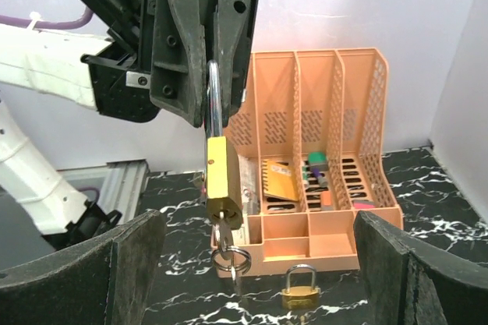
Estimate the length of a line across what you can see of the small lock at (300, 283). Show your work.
Actual span: about 7.9 cm
Edge pixels: (300, 264), (300, 309)
Apparent span = 309 - 264 = 45 px
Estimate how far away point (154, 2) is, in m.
0.206
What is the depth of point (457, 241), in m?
0.649
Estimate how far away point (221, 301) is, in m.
0.562
